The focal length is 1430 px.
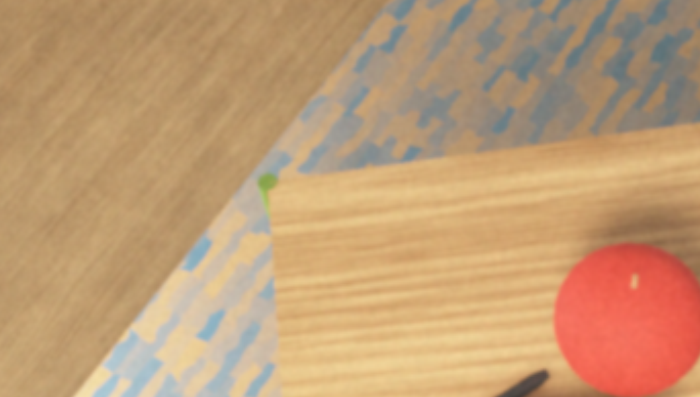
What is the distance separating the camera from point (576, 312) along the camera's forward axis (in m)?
0.696

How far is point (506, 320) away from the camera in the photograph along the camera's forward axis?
766 millimetres

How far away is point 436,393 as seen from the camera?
74.9 centimetres

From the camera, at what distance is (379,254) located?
797 mm

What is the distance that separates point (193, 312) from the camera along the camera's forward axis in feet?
4.204

